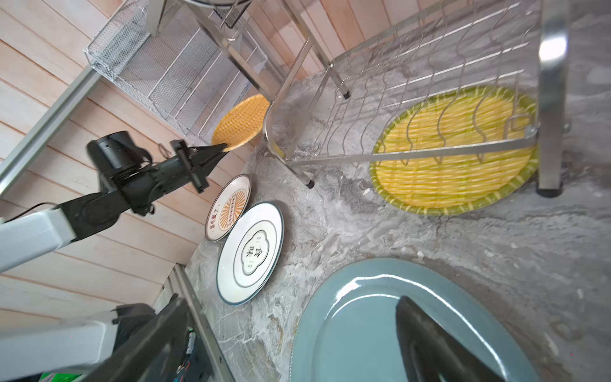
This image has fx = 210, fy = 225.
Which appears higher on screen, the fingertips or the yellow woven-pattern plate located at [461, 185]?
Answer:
the yellow woven-pattern plate located at [461, 185]
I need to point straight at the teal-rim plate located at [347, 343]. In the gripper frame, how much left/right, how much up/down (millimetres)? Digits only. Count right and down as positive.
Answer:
(66, 169)
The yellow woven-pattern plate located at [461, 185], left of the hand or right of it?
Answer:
right
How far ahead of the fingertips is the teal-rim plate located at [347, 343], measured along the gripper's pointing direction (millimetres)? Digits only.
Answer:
80
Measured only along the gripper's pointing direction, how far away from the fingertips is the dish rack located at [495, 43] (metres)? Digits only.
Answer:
0.300
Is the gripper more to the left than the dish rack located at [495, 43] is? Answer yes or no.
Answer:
yes
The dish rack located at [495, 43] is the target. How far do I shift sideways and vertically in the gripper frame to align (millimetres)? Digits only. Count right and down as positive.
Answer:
(302, -123)
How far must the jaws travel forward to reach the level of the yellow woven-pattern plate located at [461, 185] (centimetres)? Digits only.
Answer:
14.9
